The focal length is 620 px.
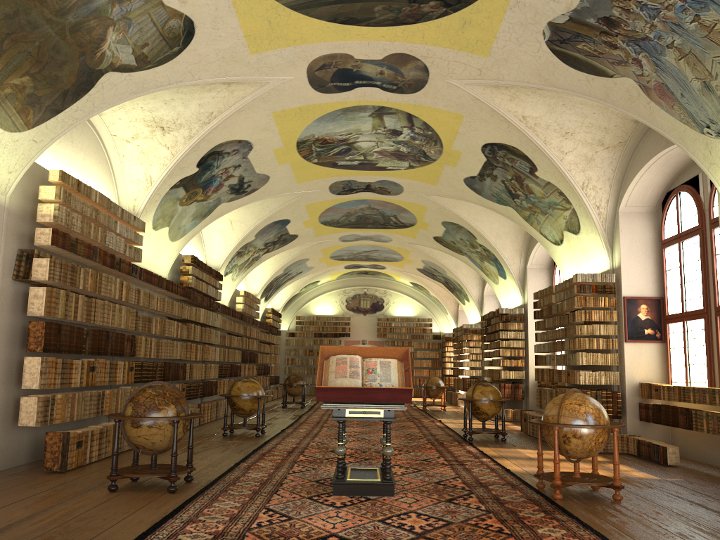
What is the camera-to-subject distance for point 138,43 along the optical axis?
9597 millimetres

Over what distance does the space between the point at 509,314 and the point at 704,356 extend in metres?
11.9

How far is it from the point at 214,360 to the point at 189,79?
37.9 feet

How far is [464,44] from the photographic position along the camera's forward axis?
35.8ft

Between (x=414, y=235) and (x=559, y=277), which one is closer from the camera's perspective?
(x=559, y=277)

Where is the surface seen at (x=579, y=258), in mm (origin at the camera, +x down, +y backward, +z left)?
(-609, -15772, -5559)

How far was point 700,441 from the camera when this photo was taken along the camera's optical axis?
1205 centimetres

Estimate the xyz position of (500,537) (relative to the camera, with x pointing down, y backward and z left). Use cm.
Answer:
(253, -619, -139)

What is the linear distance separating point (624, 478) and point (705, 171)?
16.4 ft

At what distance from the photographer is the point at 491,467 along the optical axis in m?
10.7

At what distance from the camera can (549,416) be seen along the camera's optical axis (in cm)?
853

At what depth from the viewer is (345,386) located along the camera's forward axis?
8.02 metres

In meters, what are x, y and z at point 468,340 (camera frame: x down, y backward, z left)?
(3.00, -32.10, -5.59)

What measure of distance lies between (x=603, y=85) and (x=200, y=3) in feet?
21.5

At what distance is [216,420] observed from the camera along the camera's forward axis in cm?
1917

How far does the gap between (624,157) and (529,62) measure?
391 centimetres

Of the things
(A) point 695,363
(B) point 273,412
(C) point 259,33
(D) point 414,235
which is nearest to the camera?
(C) point 259,33

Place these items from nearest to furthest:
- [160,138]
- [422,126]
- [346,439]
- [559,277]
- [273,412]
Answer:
[346,439] → [160,138] → [422,126] → [559,277] → [273,412]

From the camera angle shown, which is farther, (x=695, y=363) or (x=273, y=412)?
(x=273, y=412)

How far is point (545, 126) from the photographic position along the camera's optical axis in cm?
1301

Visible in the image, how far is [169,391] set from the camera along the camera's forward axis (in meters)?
8.61

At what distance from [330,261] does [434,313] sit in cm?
941

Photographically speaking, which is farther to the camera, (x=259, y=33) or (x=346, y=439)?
(x=259, y=33)
